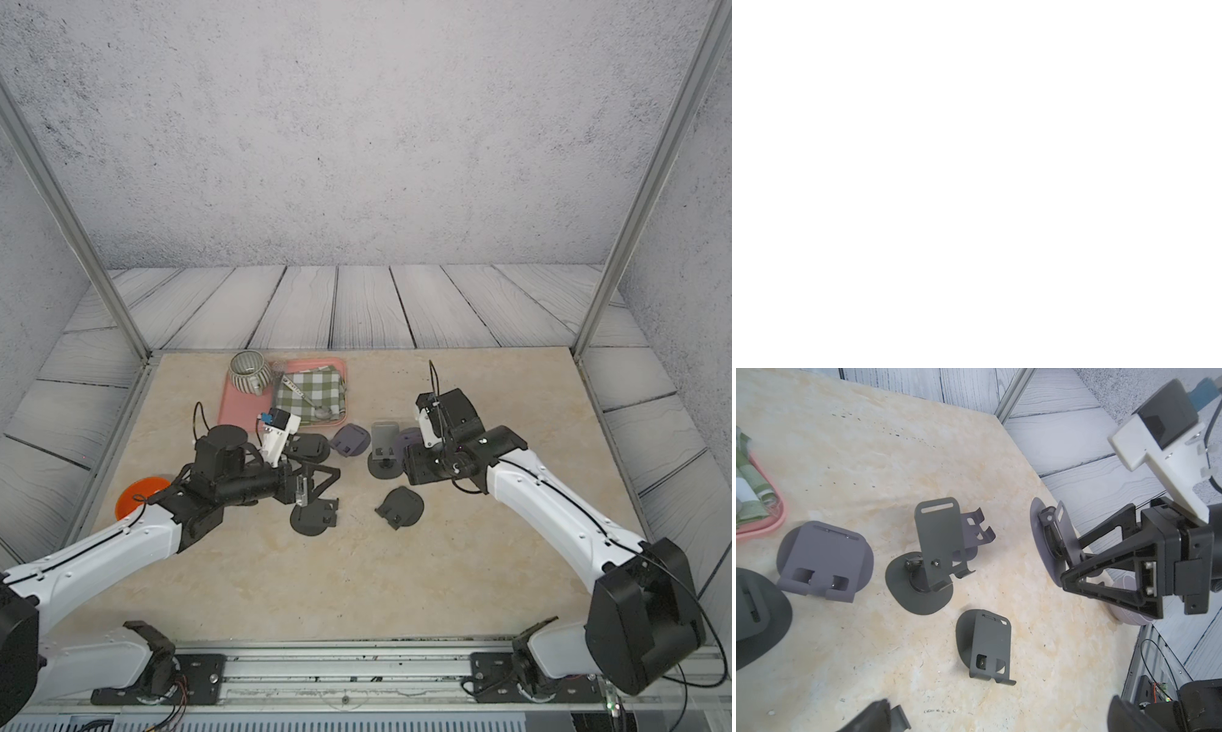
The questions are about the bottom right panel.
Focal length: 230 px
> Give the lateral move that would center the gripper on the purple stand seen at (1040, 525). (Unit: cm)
4.4 cm to the right
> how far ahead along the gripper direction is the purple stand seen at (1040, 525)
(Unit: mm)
153 mm
